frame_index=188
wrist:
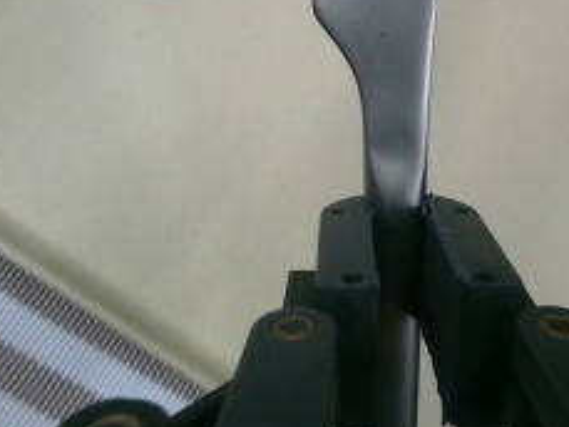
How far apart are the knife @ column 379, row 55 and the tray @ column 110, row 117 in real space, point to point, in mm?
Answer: 124
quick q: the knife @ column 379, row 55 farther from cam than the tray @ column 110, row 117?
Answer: no
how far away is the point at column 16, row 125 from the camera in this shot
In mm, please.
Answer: 182
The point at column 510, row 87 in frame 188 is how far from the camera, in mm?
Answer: 214
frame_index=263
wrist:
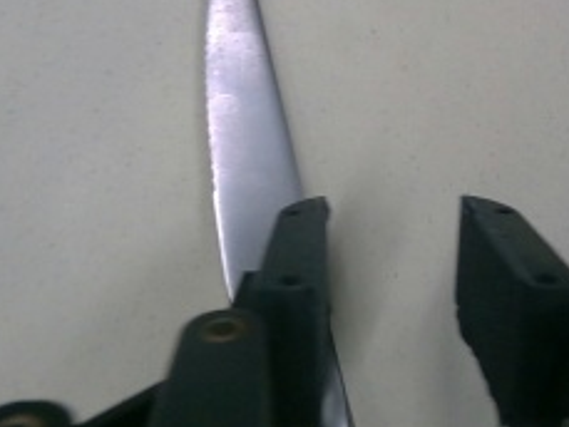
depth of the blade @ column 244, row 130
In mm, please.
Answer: 135
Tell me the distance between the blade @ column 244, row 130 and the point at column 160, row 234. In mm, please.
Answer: 32
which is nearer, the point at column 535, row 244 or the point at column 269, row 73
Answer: point at column 535, row 244
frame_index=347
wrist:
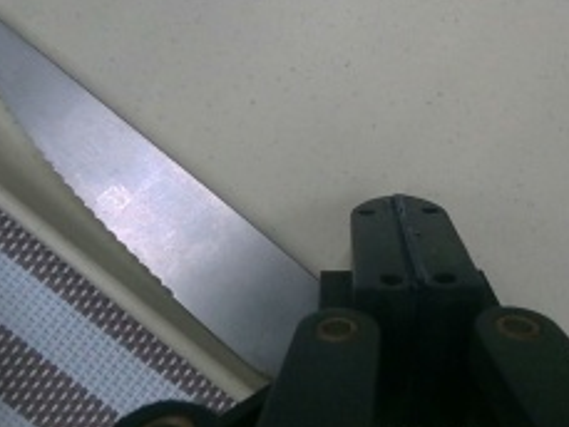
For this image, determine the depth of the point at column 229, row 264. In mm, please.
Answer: 114
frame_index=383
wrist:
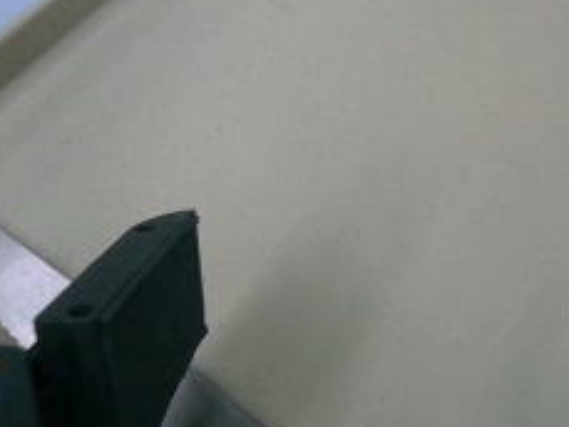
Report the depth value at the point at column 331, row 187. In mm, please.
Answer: 160
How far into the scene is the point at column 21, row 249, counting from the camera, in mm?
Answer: 146
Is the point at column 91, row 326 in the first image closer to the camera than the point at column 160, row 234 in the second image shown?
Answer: no
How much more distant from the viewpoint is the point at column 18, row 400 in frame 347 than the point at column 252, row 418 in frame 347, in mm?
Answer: 57
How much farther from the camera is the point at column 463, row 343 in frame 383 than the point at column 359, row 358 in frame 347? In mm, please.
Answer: 87
